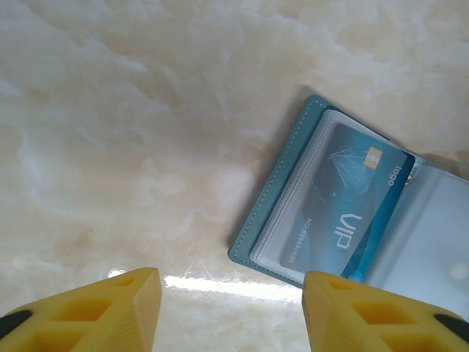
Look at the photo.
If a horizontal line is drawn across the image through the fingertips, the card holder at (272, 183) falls above it.
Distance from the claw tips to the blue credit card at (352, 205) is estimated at 99 mm.
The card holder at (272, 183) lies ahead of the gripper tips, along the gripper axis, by 73 mm.
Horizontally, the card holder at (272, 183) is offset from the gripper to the right.
